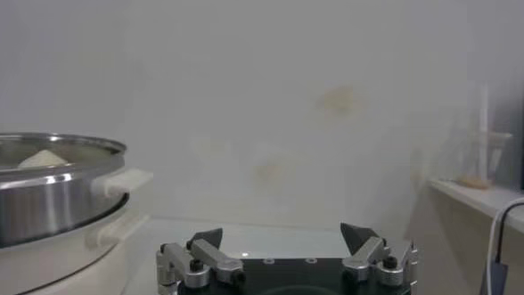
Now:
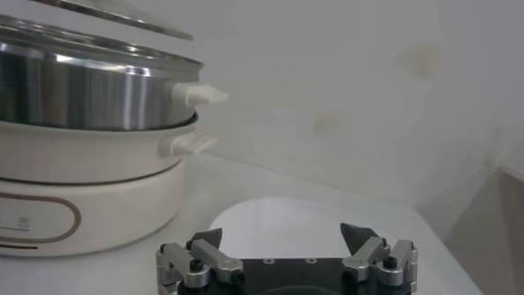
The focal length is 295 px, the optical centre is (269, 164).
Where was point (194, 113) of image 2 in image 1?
[124, 195]
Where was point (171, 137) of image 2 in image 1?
[97, 230]
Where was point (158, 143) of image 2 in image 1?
[84, 238]
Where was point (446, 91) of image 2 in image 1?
[364, 125]
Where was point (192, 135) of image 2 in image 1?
[121, 219]
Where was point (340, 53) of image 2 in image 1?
[266, 107]
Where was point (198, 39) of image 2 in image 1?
[132, 113]
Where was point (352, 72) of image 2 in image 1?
[280, 122]
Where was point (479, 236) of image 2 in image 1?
[425, 248]
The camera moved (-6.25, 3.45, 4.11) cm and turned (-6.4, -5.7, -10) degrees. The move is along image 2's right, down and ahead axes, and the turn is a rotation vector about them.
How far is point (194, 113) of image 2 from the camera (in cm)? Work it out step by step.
Match in image 1: (124, 195)
Lens distortion: small
With the camera's turn undone = (124, 195) rotated by (6.4, 5.7, 10) degrees = (159, 139)
Shift in x = 159 − 194 = -35 px
Pixels from centre = 159 − 269 = -110 px
Depth = (focal length × move right − pixels from centre × move ahead) / shift = (295 × (-6.25) − (-110) × 4.11) / (-35) = (-1843.75 − (-452.1)) / (-35) = -1391.65 / (-35) = 39.8 cm
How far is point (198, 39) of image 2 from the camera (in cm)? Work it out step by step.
Match in image 1: (132, 113)
Lens distortion: small
With the camera's turn undone = (132, 113) rotated by (6.4, 5.7, 10) degrees = (176, 61)
Shift in x = 176 − 198 = -22 px
Pixels from centre = 176 − 269 = -93 px
Depth = (focal length × move right − pixels from centre × move ahead) / shift = (295 × (-6.25) − (-93) × 4.11) / (-22) = (-1843.75 − (-382.23)) / (-22) = -1461.52 / (-22) = 66.4 cm
